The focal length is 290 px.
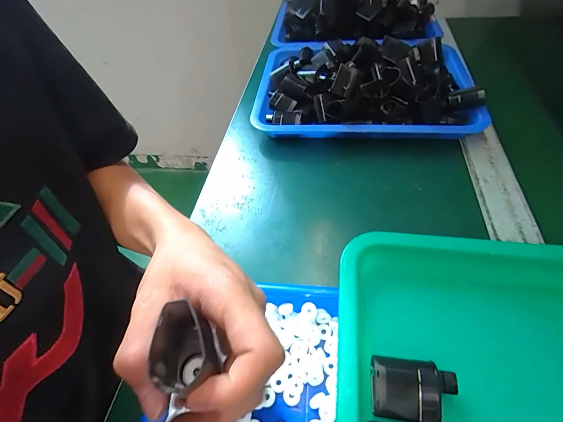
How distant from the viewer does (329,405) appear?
23.0 cm

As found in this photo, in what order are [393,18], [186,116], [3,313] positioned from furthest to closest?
[186,116] → [393,18] → [3,313]

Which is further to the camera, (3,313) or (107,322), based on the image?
(107,322)

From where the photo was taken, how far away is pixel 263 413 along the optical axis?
0.760 feet

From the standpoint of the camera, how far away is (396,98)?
414 millimetres

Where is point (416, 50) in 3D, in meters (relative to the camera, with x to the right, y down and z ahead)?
(0.243, -0.289, 0.526)

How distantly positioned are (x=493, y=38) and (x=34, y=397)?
48.52 inches

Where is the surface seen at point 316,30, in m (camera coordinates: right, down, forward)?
(0.069, -0.355, 0.576)

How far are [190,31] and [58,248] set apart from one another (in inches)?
49.01

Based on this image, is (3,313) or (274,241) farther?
(274,241)

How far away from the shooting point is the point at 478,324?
243 mm

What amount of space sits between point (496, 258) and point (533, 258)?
26 mm

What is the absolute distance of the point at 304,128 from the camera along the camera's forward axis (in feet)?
1.356

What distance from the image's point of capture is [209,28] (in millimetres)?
1149

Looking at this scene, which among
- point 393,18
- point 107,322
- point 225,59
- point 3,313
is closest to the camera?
point 3,313

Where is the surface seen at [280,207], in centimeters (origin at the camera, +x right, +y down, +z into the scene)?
(-0.1, -0.4, 37.1)

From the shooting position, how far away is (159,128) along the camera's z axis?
142.0cm

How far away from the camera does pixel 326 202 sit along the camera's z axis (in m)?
0.371

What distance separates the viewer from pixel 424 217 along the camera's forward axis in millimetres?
352

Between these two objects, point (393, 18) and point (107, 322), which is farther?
point (393, 18)

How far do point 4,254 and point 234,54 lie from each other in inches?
46.44

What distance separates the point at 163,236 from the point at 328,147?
0.294 m

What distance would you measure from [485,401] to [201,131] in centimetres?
142.0
